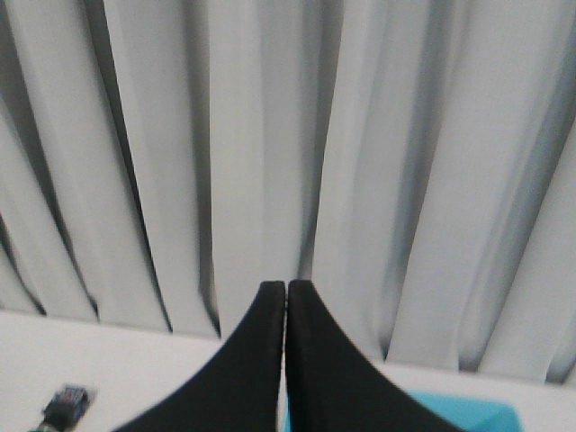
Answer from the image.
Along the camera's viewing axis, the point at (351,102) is 41.8 centimeters out.
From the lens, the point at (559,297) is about 49.9 centimeters away.
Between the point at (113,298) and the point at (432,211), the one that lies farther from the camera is the point at (113,298).
